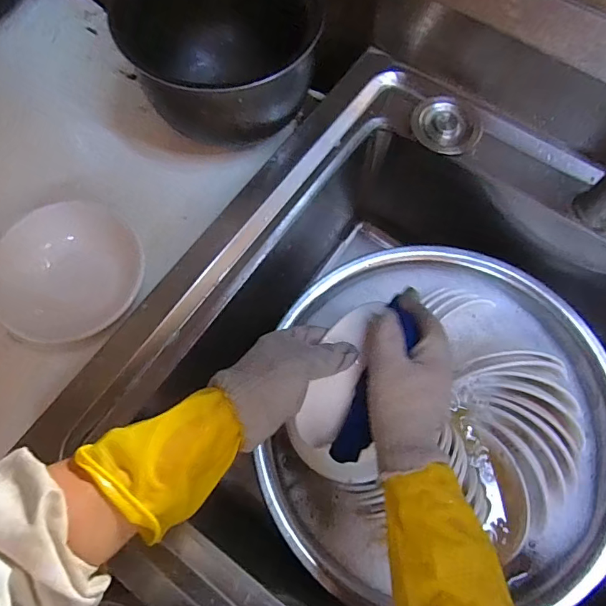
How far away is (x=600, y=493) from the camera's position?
0.539 meters

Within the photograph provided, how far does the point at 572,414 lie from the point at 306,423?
37.7 centimetres

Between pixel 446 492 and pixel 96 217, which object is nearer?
pixel 446 492

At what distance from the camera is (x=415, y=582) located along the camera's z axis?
0.309 m

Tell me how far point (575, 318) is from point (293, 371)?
1.441 ft

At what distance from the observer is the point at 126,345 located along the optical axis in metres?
0.469

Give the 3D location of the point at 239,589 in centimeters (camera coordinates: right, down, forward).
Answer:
(-5.8, 25.9, 40.3)

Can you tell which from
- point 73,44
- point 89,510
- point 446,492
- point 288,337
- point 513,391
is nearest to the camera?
point 89,510

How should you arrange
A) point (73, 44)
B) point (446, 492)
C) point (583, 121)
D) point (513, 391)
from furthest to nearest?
point (73, 44) → point (513, 391) → point (583, 121) → point (446, 492)

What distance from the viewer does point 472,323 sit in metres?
0.621

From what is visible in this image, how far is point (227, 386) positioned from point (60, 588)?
0.160m

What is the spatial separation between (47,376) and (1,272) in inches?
5.34

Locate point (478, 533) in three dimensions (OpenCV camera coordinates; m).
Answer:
(0.127, 0.167, 0.322)

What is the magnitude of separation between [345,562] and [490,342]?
1.125 ft

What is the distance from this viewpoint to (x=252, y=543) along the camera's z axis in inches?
24.91

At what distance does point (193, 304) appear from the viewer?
0.490m

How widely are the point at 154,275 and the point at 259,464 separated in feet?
0.837

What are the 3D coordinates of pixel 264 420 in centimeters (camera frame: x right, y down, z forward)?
(-3.1, 9.6, 36.2)

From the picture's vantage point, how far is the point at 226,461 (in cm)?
35.8

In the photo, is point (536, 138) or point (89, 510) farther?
point (536, 138)

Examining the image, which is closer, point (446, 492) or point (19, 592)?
point (19, 592)

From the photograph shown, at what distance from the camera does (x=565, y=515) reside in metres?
0.527

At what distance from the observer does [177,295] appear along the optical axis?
48.9 cm
